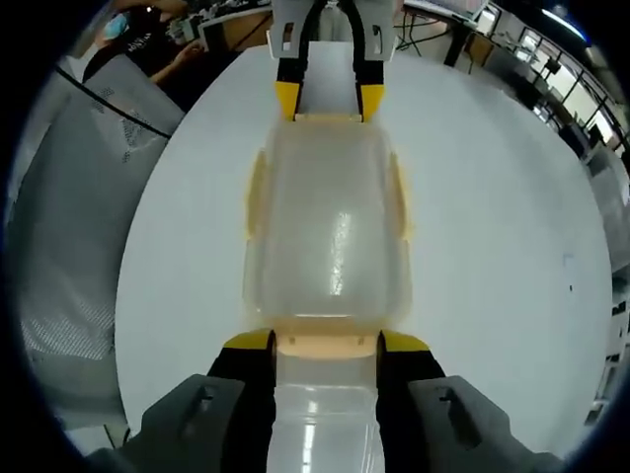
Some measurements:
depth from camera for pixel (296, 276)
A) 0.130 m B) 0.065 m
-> A)
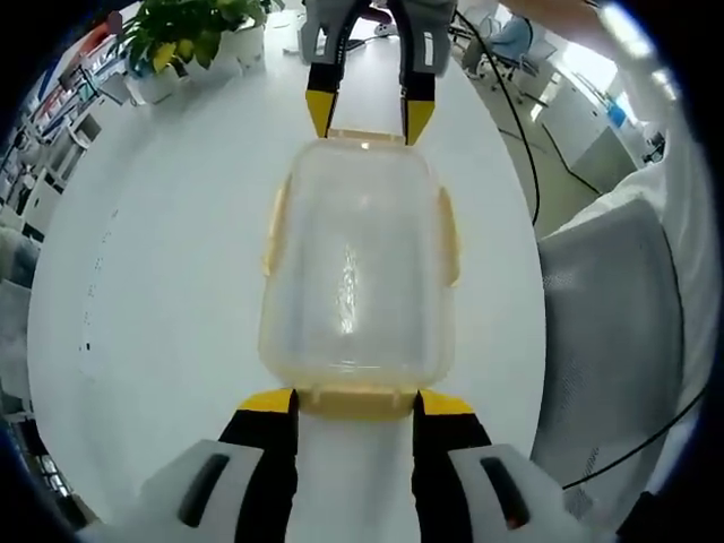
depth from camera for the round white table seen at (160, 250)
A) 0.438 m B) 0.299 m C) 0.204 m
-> C)
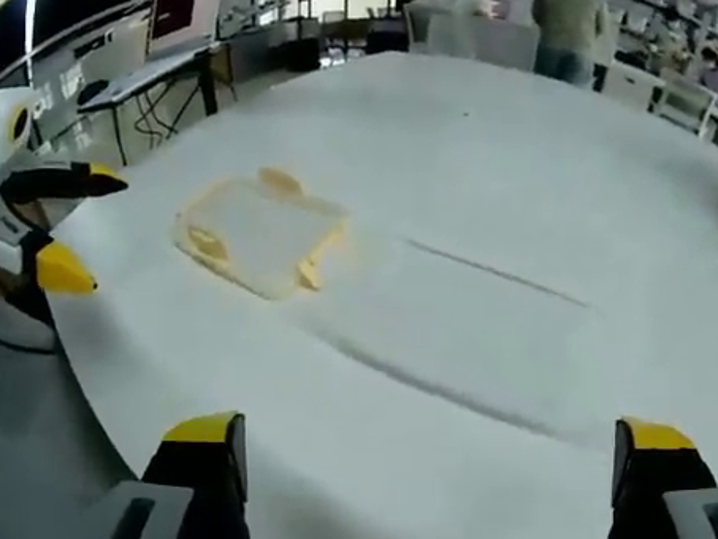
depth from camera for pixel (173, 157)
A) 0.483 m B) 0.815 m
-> A)
